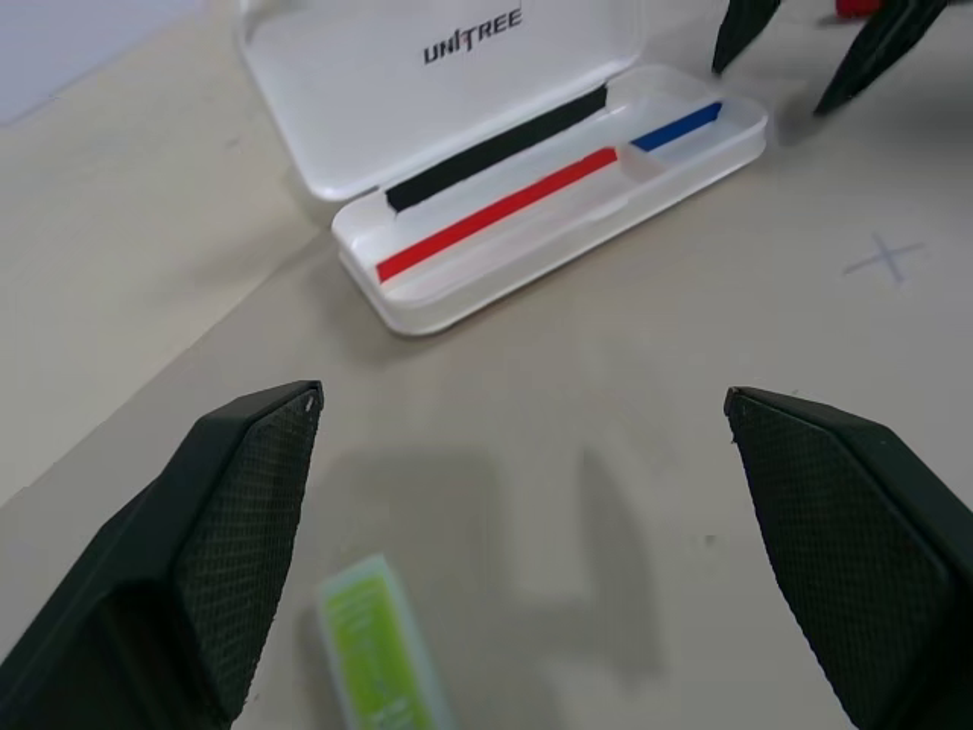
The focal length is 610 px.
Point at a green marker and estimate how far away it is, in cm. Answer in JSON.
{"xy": [383, 672], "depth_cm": 15.1}
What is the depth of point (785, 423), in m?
0.09
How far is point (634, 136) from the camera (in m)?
0.28
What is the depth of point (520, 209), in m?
0.27
